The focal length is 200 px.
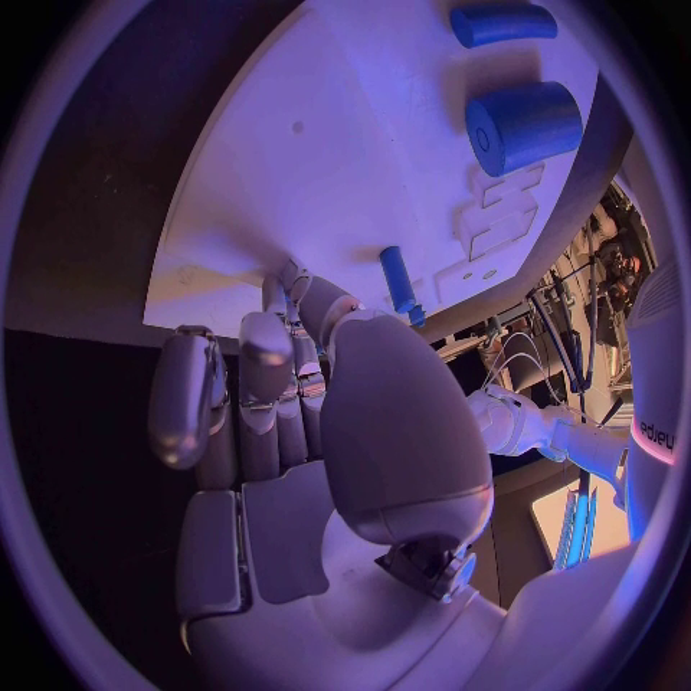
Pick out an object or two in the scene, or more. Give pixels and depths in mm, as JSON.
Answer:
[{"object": "peg", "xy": [399, 281], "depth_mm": 126}]

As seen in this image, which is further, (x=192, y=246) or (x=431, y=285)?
(x=431, y=285)

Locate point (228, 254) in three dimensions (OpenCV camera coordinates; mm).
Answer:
(-71, -47, 106)

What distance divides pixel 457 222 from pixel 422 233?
0.111 ft

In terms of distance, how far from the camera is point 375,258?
156 mm

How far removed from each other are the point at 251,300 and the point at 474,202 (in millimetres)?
203

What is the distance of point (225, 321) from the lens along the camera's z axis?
188mm

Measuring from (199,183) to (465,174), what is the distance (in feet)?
0.502

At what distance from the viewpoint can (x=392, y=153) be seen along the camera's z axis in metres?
0.079

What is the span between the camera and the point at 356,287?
18.7 centimetres

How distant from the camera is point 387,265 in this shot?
132 millimetres

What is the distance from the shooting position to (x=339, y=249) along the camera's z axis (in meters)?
0.136

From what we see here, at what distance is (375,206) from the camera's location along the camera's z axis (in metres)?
0.109

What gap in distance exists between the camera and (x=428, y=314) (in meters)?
0.331

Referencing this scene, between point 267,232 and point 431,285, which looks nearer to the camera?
point 267,232

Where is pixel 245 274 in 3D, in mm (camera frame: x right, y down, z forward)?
(-68, -41, 127)

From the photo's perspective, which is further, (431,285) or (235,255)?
(431,285)
